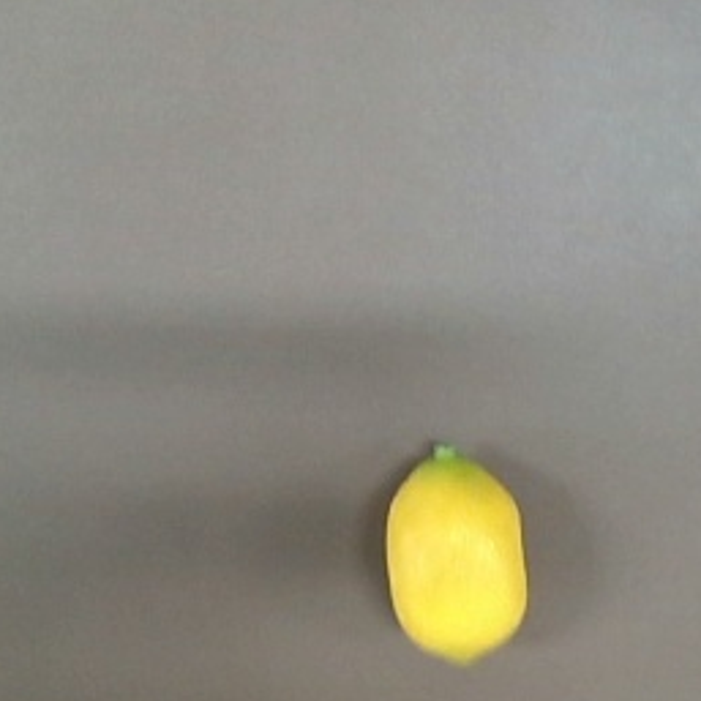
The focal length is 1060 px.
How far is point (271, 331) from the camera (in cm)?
47.5
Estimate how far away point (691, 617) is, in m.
0.485
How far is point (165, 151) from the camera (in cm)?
46.5
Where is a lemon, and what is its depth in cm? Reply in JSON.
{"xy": [456, 568], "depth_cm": 42.7}
